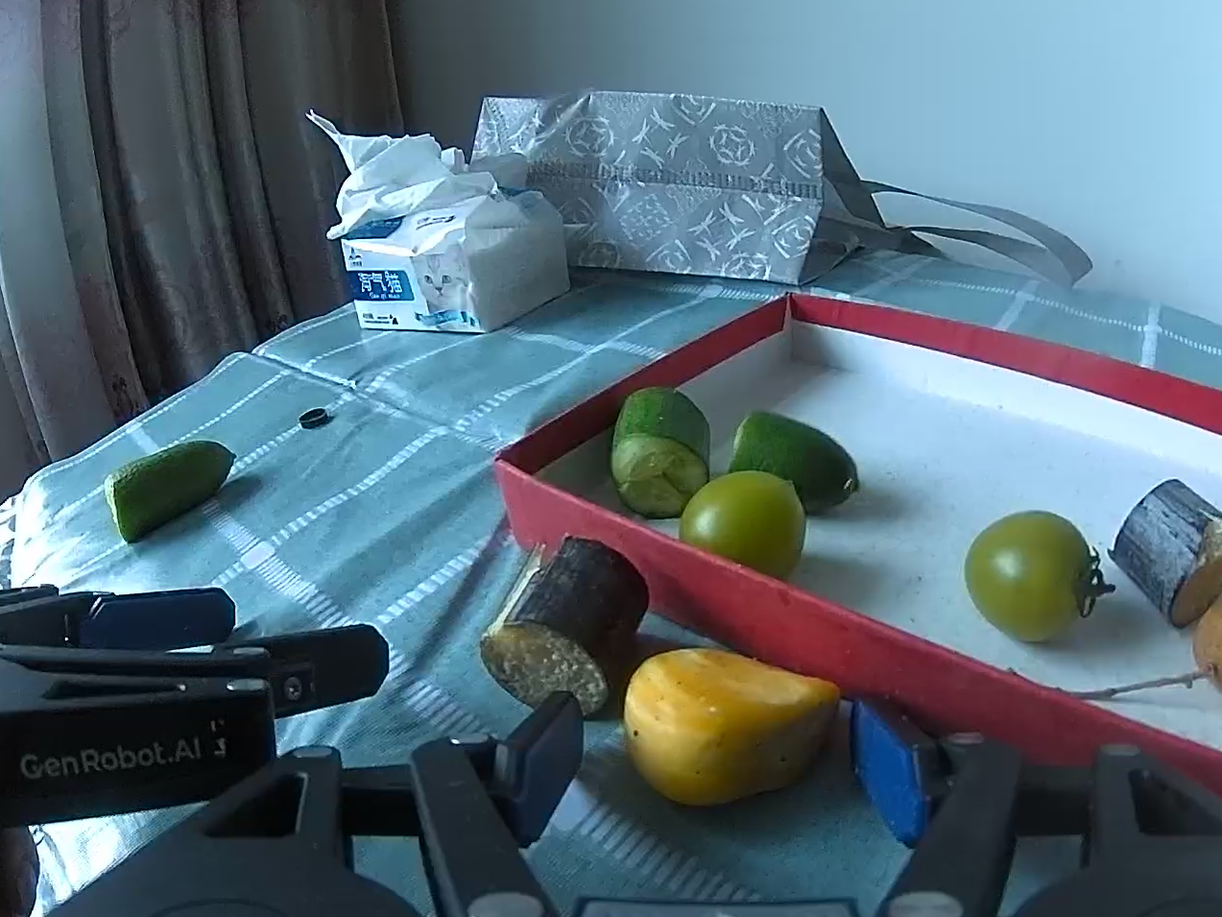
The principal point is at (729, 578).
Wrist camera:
Input: How is the yellow chunk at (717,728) positioned relative to the camera? Give its x, y, z in inches, where the axes are x right, y down, z forward.
Output: (0.0, 1.6, 5.5)
Input: What is the 3D position of the tissue pack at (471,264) relative to the camera, given as x, y, z in inches with axes x right, y down, z forward?
Output: (-5.6, -6.2, 15.1)
